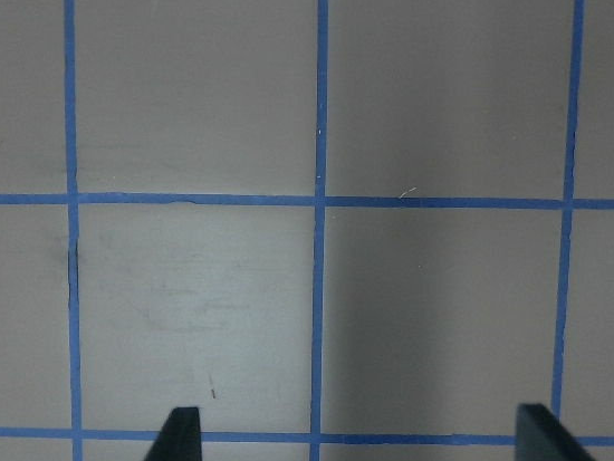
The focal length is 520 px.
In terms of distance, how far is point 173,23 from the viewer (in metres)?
0.493

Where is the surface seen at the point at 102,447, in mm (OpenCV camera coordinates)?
(-208, 220, 527)

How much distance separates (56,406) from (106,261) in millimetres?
158

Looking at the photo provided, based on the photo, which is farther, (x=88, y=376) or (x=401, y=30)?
(x=88, y=376)

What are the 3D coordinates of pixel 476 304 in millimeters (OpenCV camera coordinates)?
(167, 73, 507)

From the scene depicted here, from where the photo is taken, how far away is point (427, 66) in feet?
1.609

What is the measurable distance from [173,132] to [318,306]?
0.724 feet

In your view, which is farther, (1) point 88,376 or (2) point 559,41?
(1) point 88,376

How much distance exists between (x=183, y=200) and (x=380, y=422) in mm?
296

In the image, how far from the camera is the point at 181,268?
20.12 inches

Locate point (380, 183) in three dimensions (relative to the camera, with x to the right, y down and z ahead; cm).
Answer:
(7.1, -4.6, 50.0)

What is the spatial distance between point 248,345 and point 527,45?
397mm

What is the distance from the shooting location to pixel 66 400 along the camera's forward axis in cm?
52.4

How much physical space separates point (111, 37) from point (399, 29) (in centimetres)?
27.4

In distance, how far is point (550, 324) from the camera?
507 millimetres

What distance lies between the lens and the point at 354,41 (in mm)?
490

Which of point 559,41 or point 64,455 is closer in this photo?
point 559,41

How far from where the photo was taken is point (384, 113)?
49.5 centimetres

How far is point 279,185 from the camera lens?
50.3 centimetres

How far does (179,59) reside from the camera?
49.5cm

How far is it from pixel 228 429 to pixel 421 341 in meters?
0.214
